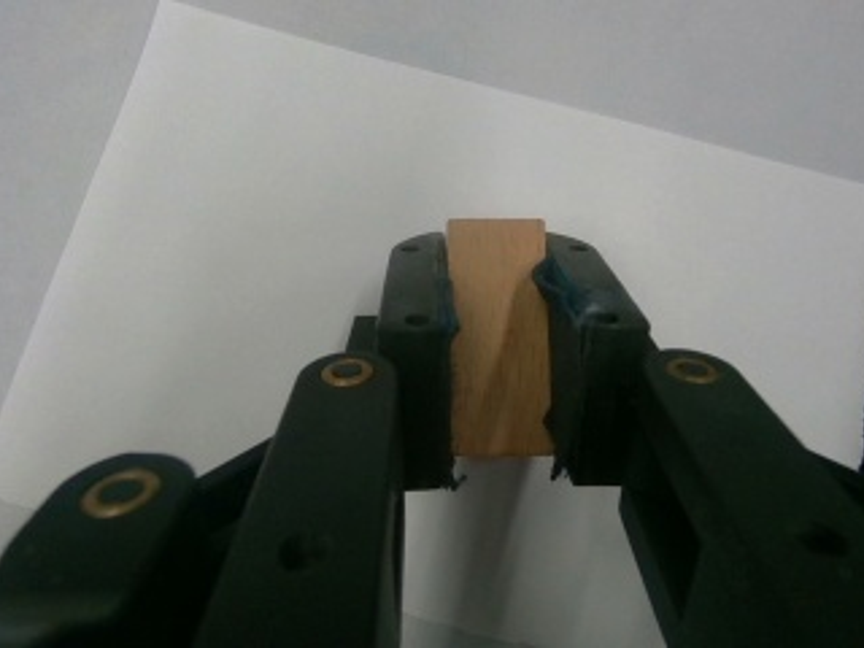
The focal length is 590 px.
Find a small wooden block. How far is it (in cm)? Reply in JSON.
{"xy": [498, 336], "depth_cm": 9.8}
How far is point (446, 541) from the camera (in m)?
0.103
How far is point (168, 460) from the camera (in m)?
0.065
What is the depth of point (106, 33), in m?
0.117
